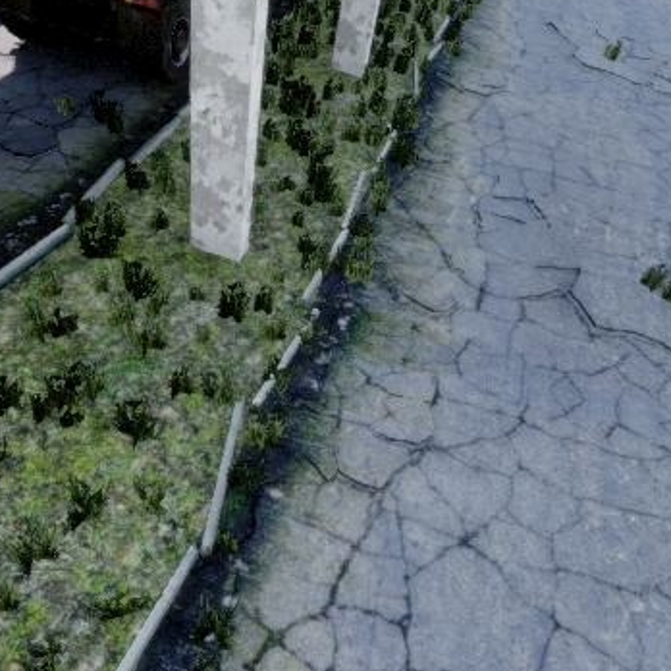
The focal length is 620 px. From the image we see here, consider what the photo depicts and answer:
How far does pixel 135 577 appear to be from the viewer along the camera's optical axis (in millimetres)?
4559

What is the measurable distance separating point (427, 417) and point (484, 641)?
2.04 m

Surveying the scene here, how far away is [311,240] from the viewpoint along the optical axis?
25.6 ft

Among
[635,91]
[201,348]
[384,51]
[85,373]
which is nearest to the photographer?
[85,373]

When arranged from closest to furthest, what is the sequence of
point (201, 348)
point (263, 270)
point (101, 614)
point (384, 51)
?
point (101, 614) → point (201, 348) → point (263, 270) → point (384, 51)

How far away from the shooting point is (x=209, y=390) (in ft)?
18.7

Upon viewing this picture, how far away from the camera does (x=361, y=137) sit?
32.3 feet

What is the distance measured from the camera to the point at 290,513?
5120 mm

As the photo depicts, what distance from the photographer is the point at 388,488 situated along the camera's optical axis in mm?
5447

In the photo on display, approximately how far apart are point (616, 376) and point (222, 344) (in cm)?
440

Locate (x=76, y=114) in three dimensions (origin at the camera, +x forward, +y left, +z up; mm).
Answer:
(8814, 3668, 3113)

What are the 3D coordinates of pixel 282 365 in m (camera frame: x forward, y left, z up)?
(6.06, 0.52, -0.30)

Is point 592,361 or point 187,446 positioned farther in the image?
point 592,361

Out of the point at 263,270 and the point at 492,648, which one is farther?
the point at 263,270

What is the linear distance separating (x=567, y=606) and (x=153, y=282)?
4856mm

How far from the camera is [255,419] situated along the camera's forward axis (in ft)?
18.8

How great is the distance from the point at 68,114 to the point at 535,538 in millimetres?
8124

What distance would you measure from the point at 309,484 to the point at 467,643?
1.75m

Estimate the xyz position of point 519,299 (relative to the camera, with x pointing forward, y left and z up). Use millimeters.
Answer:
(7655, -2288, 436)

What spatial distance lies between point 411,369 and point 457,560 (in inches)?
82.3

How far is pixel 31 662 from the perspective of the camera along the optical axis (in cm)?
407

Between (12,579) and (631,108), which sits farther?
(631,108)

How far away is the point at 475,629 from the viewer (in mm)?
4695
